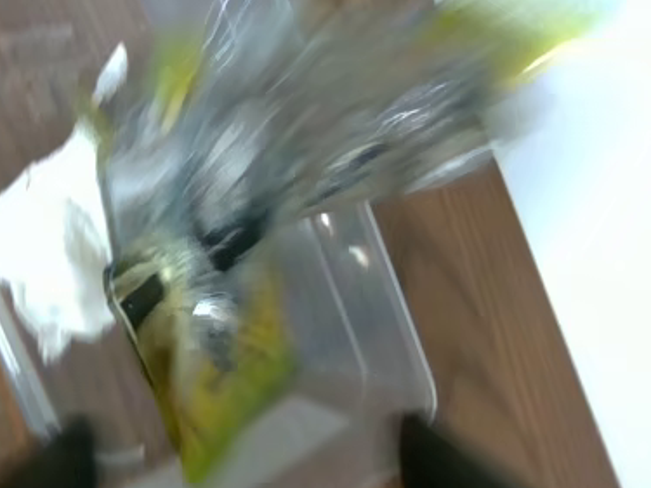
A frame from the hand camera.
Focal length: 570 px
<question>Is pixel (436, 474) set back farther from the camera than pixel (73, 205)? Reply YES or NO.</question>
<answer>NO</answer>
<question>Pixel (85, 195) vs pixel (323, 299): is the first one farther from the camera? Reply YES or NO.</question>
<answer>NO</answer>
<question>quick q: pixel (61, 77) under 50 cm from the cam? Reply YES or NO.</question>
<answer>YES</answer>
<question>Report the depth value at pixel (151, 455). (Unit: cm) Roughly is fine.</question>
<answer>~25 cm</answer>
